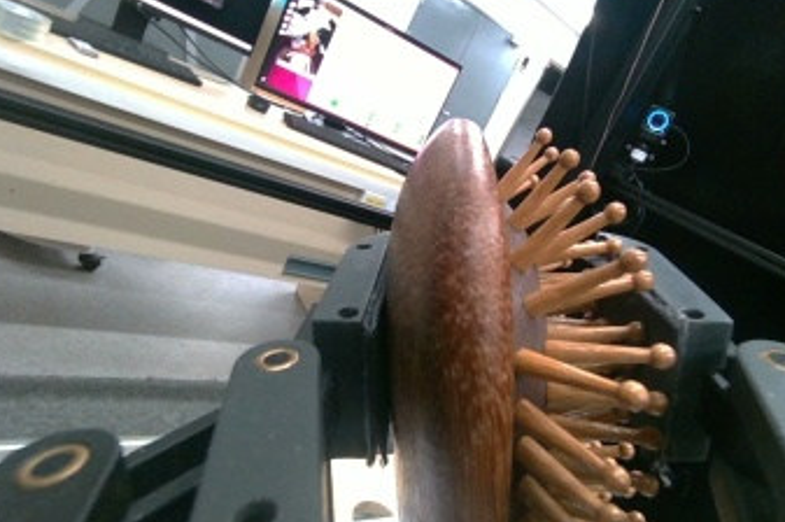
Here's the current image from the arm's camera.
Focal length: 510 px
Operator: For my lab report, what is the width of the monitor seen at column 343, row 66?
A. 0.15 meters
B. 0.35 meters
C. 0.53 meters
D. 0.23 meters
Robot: B
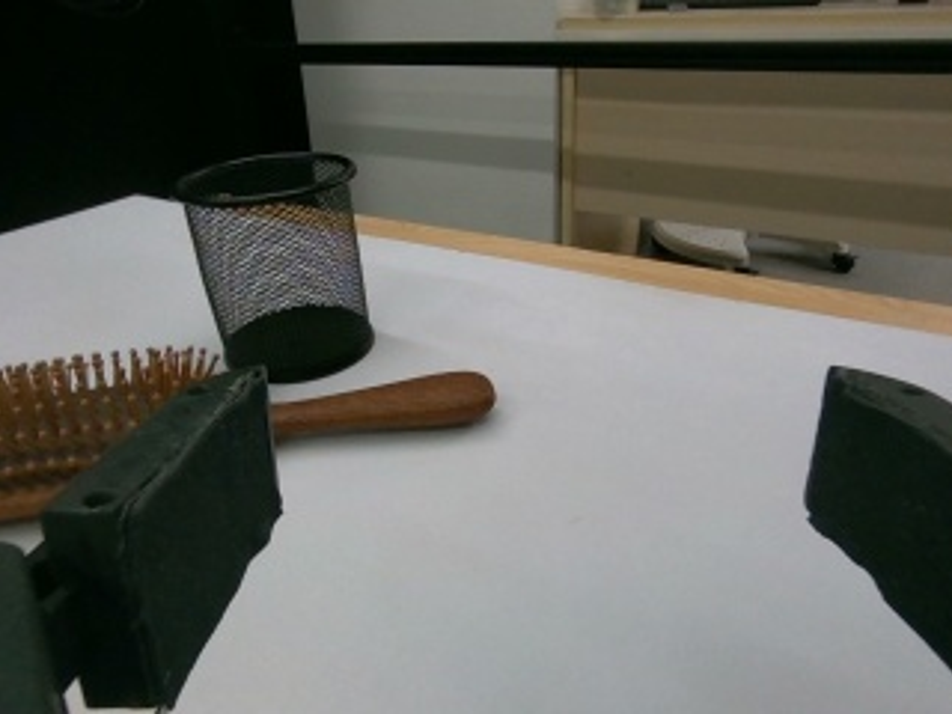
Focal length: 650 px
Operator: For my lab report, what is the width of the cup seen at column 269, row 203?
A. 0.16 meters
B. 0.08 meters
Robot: B
